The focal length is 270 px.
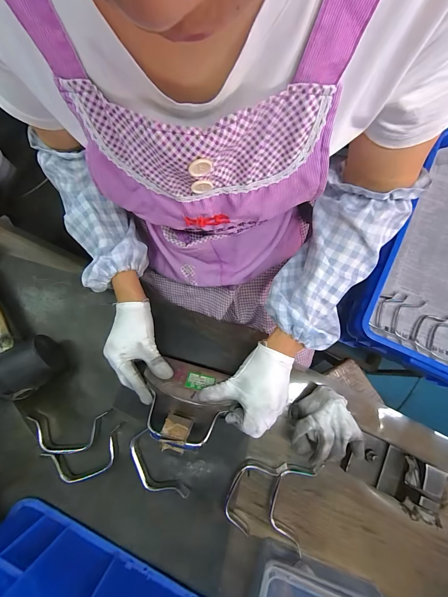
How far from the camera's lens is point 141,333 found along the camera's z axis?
0.366m

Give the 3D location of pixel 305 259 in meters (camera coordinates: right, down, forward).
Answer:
(0.120, -0.058, 0.396)

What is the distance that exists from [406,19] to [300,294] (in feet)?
0.802

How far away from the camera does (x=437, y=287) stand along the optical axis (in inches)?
25.82

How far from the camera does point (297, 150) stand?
0.228 meters

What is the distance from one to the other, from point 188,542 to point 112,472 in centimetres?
14.9

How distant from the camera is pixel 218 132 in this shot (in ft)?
0.654

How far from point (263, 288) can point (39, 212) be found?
153.9 centimetres

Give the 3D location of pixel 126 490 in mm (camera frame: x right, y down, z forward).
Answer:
(-146, 287, 400)

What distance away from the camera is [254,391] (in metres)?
0.335

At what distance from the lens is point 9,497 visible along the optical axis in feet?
1.313

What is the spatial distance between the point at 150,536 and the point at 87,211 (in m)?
0.474

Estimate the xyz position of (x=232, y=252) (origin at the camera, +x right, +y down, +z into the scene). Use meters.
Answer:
(0.013, -0.071, 0.415)

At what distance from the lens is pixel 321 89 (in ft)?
0.629

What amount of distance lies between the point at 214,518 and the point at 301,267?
395mm

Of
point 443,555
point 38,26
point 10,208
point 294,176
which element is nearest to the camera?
point 38,26

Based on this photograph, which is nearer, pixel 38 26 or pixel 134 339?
pixel 38 26

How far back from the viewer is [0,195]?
1.312 m

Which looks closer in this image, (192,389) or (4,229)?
(192,389)

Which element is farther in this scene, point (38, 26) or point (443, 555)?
point (443, 555)

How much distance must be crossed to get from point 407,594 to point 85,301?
64.4cm

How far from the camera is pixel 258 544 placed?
1.267ft

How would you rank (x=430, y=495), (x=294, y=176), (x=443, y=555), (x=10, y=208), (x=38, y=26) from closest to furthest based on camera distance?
(x=38, y=26), (x=294, y=176), (x=430, y=495), (x=443, y=555), (x=10, y=208)
